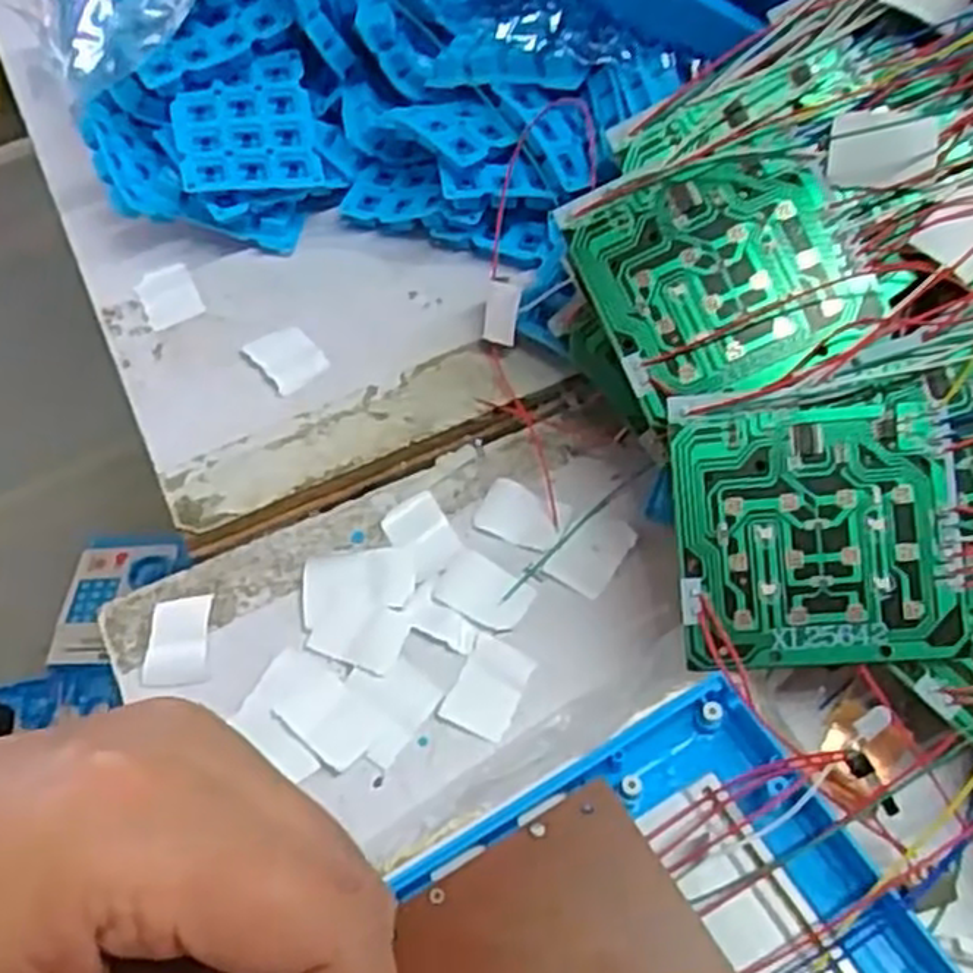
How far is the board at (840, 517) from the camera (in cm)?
27.2
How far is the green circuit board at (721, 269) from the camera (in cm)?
29.2
